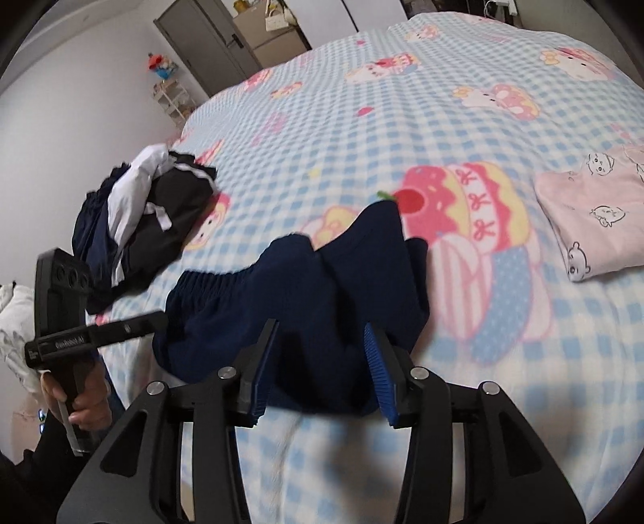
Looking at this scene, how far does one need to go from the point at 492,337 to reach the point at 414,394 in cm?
9.1

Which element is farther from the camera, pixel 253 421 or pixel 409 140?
pixel 409 140

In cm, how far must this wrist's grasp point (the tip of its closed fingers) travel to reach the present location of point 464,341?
8.9

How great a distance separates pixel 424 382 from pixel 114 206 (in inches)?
18.39

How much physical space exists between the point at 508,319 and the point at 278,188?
29.8 centimetres

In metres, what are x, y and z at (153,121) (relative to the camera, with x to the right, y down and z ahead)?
(-1.649, -1.378, 1.689)

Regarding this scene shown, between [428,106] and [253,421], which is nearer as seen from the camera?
[253,421]

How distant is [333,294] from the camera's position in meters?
0.14

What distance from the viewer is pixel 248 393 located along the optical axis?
0.07m

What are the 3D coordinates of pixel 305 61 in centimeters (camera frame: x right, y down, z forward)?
(-6.0, -75.7, 70.3)

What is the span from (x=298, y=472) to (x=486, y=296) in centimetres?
17.5

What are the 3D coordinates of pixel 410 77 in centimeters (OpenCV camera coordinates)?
(18.5, -38.2, 38.0)

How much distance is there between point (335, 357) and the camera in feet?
0.43

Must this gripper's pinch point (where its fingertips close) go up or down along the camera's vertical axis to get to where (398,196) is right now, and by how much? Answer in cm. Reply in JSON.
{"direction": "up", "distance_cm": 9.9}

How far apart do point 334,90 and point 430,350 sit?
1.888 feet

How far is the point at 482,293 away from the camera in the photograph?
13.9 cm

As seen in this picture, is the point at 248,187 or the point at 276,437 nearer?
the point at 276,437

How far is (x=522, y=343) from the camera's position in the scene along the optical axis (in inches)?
4.27

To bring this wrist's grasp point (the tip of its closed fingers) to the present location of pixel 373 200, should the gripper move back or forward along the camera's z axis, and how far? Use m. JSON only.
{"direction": "forward", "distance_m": 0.102}

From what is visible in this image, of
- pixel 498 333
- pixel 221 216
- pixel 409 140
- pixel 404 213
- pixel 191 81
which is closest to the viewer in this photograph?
pixel 498 333

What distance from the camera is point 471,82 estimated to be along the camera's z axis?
11.56 inches

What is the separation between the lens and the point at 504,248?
146 mm

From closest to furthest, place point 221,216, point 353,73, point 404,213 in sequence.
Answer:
point 404,213
point 221,216
point 353,73

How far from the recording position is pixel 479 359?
118 mm

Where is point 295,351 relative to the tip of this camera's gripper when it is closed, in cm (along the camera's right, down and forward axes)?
(-1.6, 1.5, 0.7)

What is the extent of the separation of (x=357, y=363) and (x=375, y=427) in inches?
1.82

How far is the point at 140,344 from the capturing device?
9.82 inches
